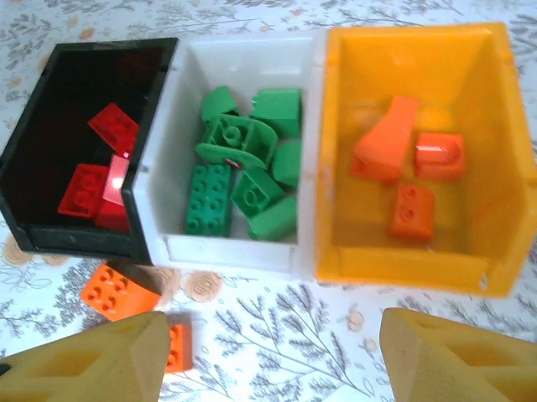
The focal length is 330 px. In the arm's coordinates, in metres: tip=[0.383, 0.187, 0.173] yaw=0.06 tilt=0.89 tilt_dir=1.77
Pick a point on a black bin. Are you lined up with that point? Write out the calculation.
Black bin: pixel (75, 239)
Going straight down, the gripper lands at: (311, 342)
Gap right in the image ≈ -0.177 m
Gap up in the image ≈ 0.076 m
Image right, in the arm's axes = (cos(yaw), sin(yaw)) = (cos(0.06), sin(0.06)) = (0.998, 0.060)
Image up, in the arm's axes = (-sin(yaw), cos(yaw)) = (-0.060, 0.998)
Move = gap right × image right + gap up × image up = -0.177 × (0.998, 0.060) + 0.076 × (-0.060, 0.998) = (-0.181, 0.065) m
Goal = tip + move = (0.383, 0.187) + (-0.181, 0.065) = (0.202, 0.252) m
Distance to move = √((-0.181)² + 0.065²) = 0.192 m
Lined up (within 0.02 m)? 0.192 ≥ 0.02, so no
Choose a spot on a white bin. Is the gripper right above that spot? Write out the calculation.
White bin: pixel (235, 250)
Going straight down, the gripper lands at: (311, 342)
Gap right in the image ≈ -0.046 m
Gap up in the image ≈ 0.058 m
Image right, in the arm's axes = (cos(yaw), sin(yaw)) = (cos(0.06), sin(0.06)) = (0.998, 0.060)
Image up, in the arm's axes = (-sin(yaw), cos(yaw)) = (-0.060, 0.998)
Move = gap right × image right + gap up × image up = -0.046 × (0.998, 0.060) + 0.058 × (-0.060, 0.998) = (-0.049, 0.055) m
Goal = tip + move = (0.383, 0.187) + (-0.049, 0.055) = (0.334, 0.242) m
Distance to move = √((-0.049)² + 0.055²) = 0.074 m
Lined up (within 0.02 m)? 0.074 ≥ 0.02, so no
